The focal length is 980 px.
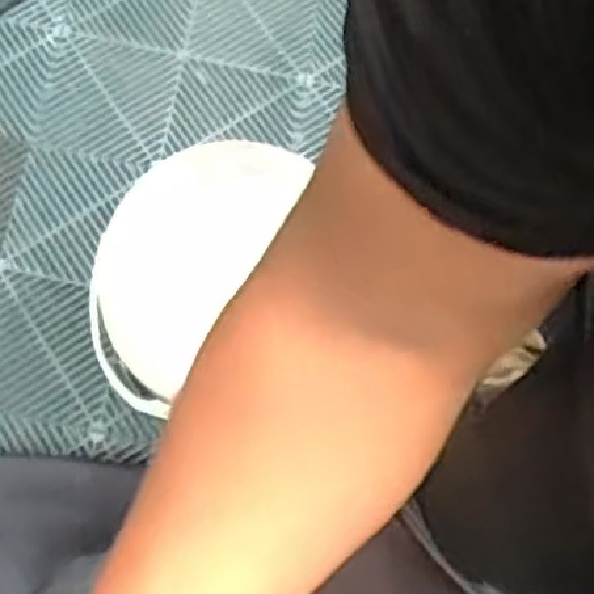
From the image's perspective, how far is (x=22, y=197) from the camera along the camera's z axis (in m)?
1.45

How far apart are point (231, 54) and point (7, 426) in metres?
0.69

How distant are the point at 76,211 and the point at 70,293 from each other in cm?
12.5

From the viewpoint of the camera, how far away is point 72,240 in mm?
1439

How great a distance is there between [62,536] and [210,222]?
438 millimetres

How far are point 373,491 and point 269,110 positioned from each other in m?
1.19

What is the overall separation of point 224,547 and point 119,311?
71.8cm

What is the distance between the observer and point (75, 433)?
137.4cm

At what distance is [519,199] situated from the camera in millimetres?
271

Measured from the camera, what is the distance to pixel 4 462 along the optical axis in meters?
1.21

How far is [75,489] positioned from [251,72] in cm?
72.1

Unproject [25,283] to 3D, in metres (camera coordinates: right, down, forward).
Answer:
(-0.399, -0.018, 1.412)

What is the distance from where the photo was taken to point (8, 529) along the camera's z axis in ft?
3.94

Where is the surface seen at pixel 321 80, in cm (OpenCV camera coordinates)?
(4.1, -35.2, 157.6)

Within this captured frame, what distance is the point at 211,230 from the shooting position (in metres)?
1.11

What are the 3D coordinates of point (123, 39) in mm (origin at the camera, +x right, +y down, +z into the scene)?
(-281, -418, 1540)

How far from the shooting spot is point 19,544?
1204 mm

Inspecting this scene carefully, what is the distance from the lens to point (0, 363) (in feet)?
4.52
